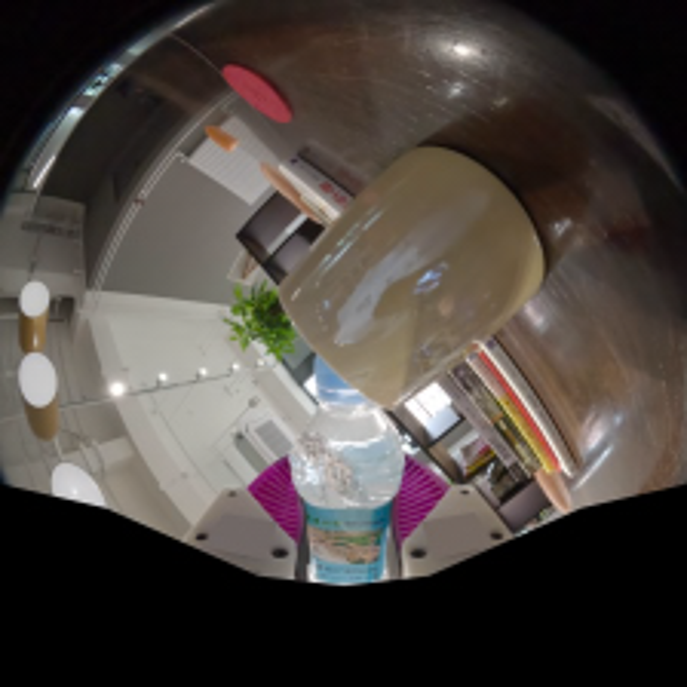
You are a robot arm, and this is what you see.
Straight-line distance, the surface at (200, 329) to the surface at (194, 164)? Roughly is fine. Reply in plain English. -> 3.8 m or so.
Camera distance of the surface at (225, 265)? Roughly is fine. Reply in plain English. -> Somewhere near 4.3 m.
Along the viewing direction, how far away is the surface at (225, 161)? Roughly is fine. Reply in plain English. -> It's roughly 2.4 m from the lens.
